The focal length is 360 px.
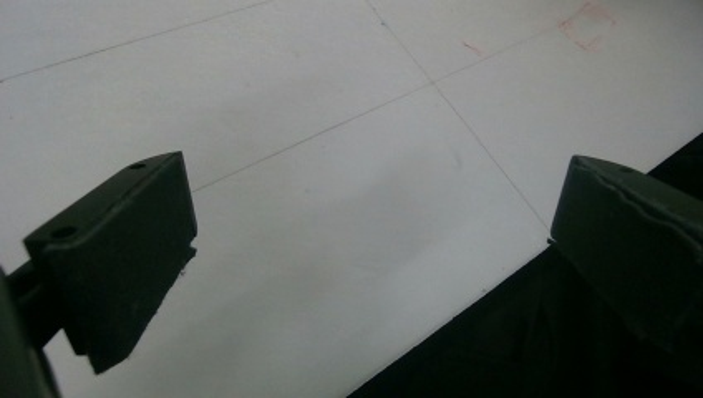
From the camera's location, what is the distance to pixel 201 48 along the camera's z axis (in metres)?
0.190

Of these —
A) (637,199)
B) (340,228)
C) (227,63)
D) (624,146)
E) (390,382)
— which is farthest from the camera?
(624,146)

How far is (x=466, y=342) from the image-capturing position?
0.501ft

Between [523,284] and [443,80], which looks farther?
[443,80]

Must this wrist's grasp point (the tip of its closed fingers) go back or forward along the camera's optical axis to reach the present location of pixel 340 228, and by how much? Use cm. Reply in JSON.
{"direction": "forward", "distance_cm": 5.7}

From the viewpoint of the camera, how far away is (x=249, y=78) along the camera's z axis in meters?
0.188

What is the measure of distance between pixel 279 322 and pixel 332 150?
8.4 centimetres

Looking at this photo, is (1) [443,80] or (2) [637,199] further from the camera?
(1) [443,80]

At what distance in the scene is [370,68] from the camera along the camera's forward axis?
203 mm

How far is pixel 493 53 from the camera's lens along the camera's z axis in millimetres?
223

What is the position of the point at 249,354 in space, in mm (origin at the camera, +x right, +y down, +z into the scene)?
(-40, 60, 139)

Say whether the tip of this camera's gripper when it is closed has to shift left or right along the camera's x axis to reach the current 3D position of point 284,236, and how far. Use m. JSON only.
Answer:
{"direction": "left", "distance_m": 0.034}

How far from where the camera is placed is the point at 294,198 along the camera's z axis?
16.7cm

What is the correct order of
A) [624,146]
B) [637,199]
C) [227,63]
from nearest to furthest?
[637,199] < [227,63] < [624,146]

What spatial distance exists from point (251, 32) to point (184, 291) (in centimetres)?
14.2

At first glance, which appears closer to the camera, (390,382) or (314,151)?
(390,382)

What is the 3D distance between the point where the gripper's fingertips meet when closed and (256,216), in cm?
7.2

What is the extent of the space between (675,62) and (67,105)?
37.1 centimetres

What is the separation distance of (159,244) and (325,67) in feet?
0.495

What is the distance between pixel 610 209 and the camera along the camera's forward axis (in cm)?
7.2

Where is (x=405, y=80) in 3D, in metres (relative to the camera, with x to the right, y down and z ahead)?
(0.030, -0.068, 0.204)

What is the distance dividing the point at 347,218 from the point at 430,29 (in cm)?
13.7

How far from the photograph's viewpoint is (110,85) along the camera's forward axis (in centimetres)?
17.3

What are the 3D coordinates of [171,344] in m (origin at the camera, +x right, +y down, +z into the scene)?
(-0.069, 0.055, 0.136)

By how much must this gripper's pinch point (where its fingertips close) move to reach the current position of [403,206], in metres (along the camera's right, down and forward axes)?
(0.020, 0.008, 0.066)

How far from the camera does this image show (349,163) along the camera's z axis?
0.178 meters

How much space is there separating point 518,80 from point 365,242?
0.470ft
